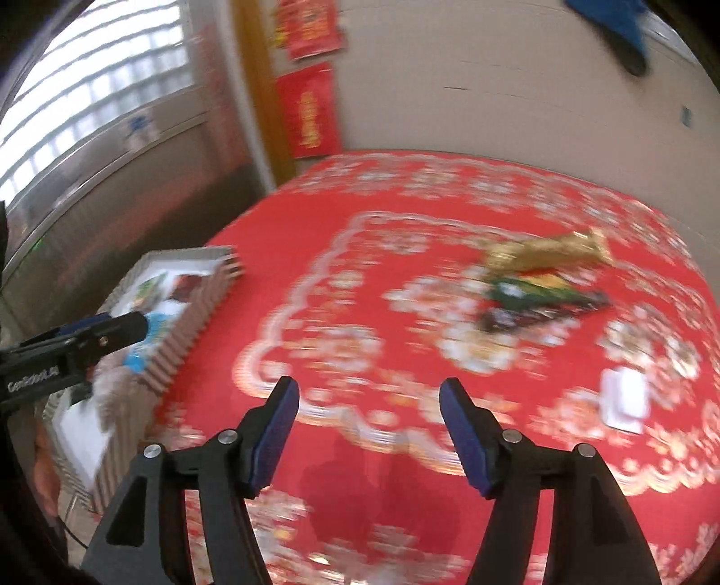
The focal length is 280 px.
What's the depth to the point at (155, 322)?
23.6 cm

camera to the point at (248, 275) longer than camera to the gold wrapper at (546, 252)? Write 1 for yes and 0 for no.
1

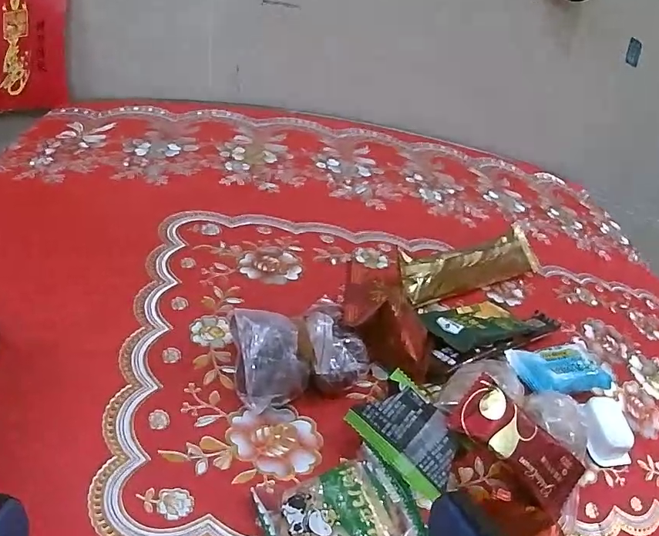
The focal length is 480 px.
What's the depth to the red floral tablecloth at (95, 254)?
31.4 cm

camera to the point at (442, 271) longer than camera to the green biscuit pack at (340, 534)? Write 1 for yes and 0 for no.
1

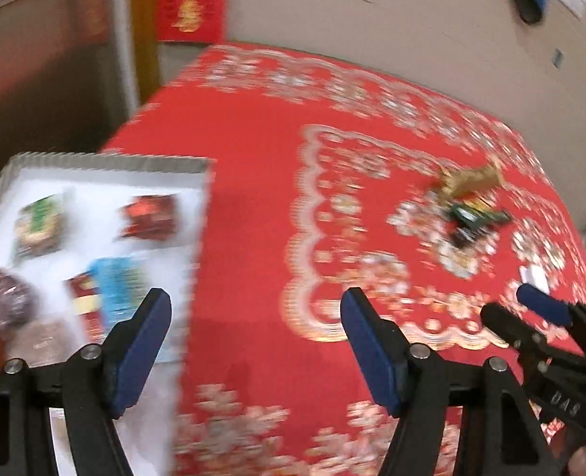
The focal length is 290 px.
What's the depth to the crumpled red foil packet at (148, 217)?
18.9 cm

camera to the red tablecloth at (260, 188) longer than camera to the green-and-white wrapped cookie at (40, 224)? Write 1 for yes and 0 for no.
1

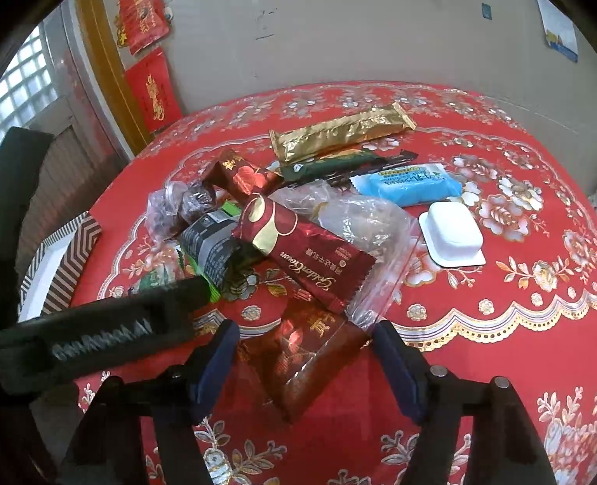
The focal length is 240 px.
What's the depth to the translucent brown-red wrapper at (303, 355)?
9.6 cm

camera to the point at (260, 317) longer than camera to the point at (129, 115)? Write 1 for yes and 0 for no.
0

